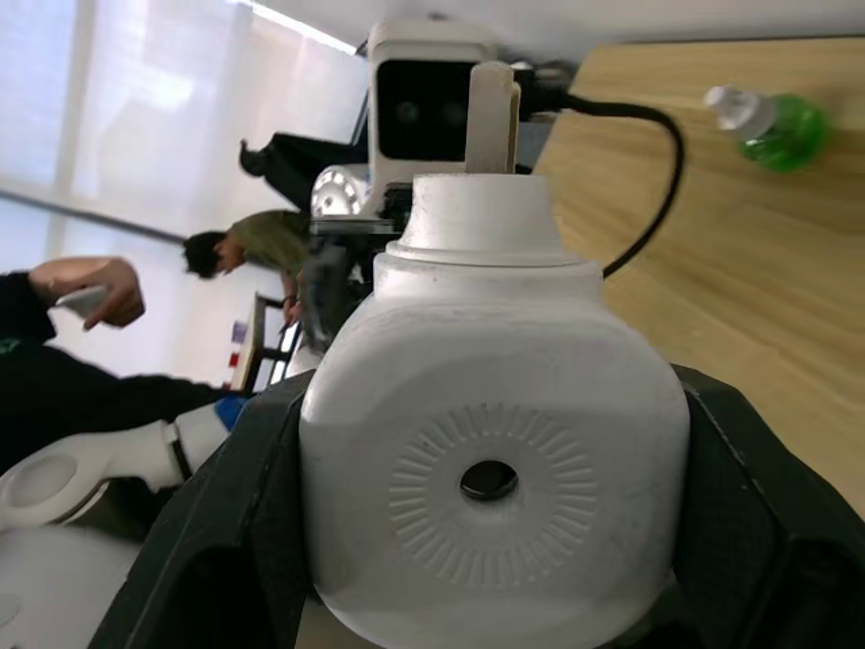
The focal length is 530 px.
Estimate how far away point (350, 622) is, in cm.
8.1
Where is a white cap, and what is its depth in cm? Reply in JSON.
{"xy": [746, 114], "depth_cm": 32.4}
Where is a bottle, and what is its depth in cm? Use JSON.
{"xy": [779, 129], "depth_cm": 33.2}
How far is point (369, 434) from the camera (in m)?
0.07
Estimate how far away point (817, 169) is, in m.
0.37
